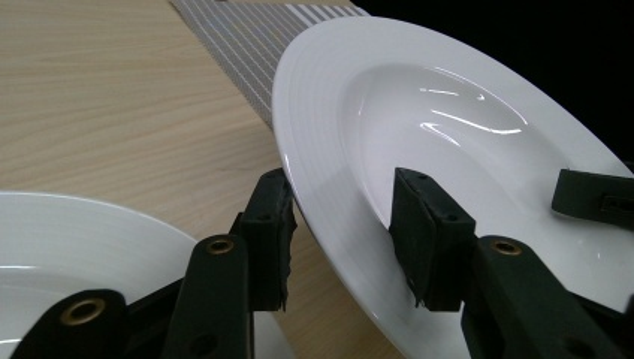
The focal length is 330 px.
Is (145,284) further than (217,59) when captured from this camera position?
No

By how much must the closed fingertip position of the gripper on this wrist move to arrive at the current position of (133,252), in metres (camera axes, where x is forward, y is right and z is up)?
(0.010, -0.080, -0.020)

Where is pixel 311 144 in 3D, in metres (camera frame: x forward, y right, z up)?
(0.107, -0.002, 0.012)

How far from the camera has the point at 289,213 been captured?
8.9cm

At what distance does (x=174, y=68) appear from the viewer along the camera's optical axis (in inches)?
10.63

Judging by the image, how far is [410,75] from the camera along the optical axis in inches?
7.41

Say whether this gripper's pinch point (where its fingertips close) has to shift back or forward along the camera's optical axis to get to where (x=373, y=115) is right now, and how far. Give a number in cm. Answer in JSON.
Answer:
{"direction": "forward", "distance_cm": 6.6}

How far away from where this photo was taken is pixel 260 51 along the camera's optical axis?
0.33 meters

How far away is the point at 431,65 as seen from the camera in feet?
0.63

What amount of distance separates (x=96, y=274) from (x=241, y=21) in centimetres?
31.7

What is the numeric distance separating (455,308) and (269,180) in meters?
0.06

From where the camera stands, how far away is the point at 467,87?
0.655ft

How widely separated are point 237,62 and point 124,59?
3.66 inches

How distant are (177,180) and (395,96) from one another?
0.14 m

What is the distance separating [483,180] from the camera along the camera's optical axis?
0.632 ft

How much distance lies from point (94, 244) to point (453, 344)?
126 millimetres

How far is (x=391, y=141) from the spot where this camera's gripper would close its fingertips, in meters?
0.08

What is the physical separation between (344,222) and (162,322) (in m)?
0.05

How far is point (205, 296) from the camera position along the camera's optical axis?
57 millimetres

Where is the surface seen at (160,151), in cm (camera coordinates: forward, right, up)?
(21.3, -10.3, 1.8)

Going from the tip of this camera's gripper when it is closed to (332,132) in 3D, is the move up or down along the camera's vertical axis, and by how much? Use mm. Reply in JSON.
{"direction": "up", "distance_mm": 25}

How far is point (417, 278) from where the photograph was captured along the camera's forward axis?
0.269 ft

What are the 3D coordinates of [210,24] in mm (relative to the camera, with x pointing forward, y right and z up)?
(332, -110, 159)

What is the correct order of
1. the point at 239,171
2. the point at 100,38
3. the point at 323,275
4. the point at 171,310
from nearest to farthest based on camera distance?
the point at 171,310 < the point at 323,275 < the point at 239,171 < the point at 100,38

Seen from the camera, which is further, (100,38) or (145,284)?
(100,38)

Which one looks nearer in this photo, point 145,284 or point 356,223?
point 356,223

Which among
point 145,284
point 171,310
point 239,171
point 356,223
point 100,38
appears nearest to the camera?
point 171,310
